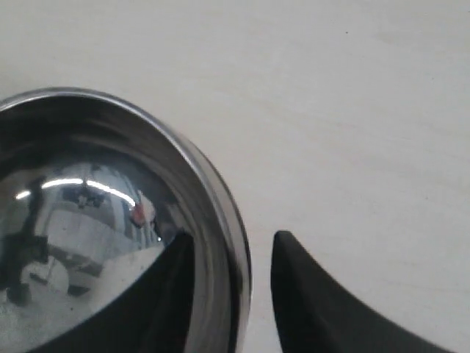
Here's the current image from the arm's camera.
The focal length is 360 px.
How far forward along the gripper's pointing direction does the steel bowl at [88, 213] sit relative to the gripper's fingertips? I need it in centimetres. ~3.4 cm
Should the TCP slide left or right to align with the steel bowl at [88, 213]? left
